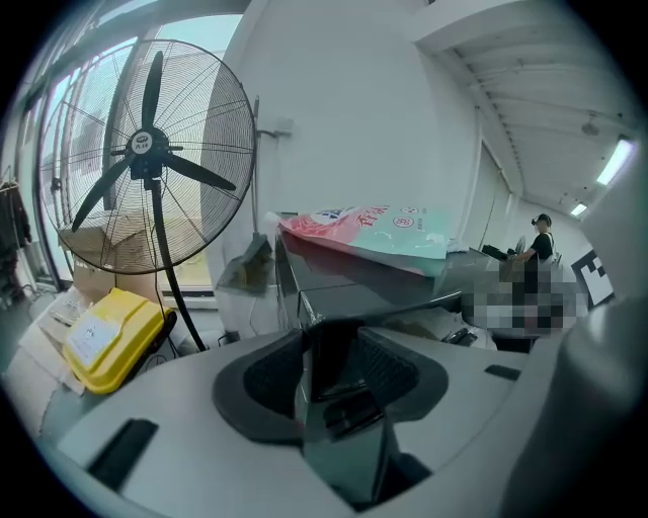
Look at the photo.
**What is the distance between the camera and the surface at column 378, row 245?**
Its depth is about 15.8cm.

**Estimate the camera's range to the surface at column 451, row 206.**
Roughly 123.6cm from the viewpoint.

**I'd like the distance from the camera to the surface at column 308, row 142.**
Somewhere near 64.1cm.

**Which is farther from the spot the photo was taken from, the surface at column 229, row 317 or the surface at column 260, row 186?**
The surface at column 229, row 317.

